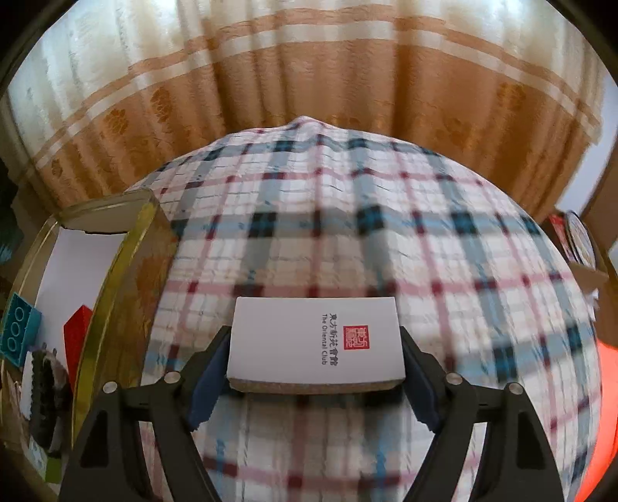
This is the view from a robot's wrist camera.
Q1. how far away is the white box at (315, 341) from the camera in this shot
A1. 3.8 in.

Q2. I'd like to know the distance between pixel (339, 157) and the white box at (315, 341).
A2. 6.9 in.

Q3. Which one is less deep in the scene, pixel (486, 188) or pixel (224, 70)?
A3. Pixel (486, 188).

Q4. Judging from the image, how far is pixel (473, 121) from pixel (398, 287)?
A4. 20.2 in.

